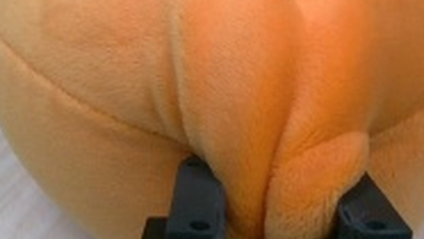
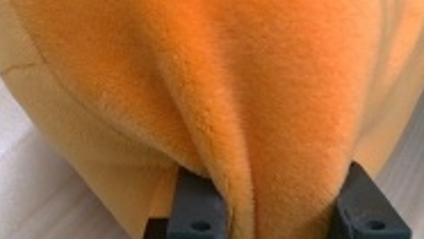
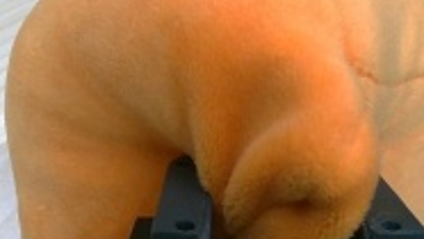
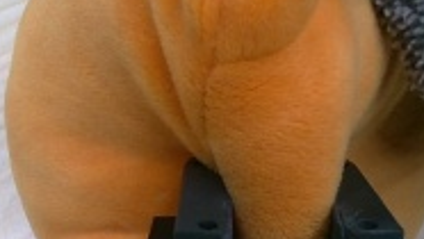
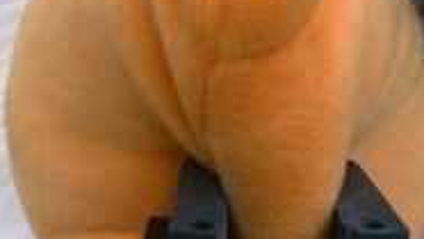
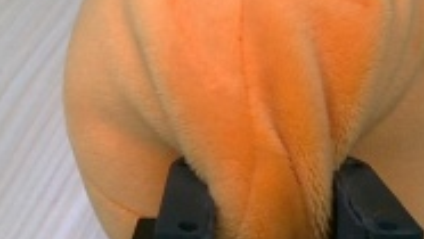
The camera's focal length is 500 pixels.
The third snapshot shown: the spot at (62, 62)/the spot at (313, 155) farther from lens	the spot at (62, 62)
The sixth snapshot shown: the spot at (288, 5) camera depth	8.5 cm
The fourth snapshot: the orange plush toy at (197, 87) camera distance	7.9 cm
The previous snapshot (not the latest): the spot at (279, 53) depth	7.4 cm
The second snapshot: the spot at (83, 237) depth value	14.3 cm
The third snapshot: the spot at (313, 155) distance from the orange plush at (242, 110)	1.5 cm
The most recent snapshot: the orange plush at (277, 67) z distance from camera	8.3 cm
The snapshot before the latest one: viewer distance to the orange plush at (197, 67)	7.8 cm
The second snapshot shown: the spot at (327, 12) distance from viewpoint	7.6 cm
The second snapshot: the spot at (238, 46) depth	7.7 cm
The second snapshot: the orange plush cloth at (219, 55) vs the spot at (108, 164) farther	the spot at (108, 164)
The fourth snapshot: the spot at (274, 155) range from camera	7.6 cm
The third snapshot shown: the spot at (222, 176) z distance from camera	8.4 cm
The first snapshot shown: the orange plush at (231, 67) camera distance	7.9 cm
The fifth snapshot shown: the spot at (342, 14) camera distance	7.5 cm
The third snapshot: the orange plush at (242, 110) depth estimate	8.0 cm
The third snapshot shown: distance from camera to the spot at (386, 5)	10.7 cm
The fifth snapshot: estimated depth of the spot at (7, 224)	16.6 cm
